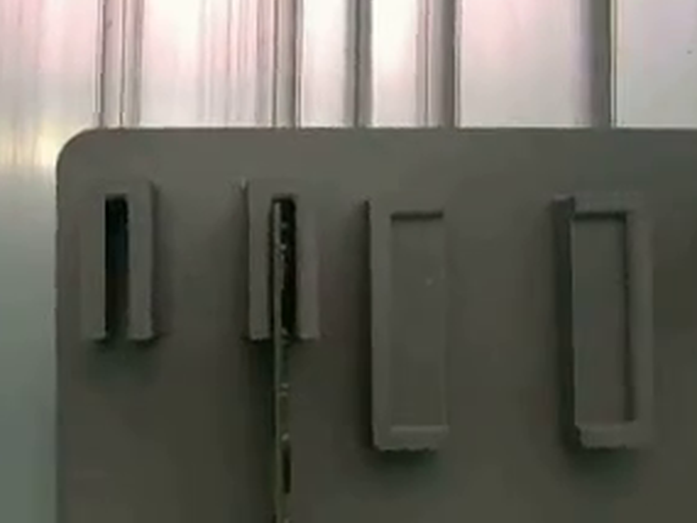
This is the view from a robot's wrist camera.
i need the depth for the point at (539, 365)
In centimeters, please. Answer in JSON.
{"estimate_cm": 23.9}

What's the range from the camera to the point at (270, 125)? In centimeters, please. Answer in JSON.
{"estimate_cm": 24.1}

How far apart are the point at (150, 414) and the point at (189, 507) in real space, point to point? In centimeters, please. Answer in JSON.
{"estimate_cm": 2.4}

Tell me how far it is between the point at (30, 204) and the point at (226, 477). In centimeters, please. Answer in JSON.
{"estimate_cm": 8.2}

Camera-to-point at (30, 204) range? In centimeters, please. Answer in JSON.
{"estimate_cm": 23.1}

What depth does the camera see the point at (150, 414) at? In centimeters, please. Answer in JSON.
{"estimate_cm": 22.6}

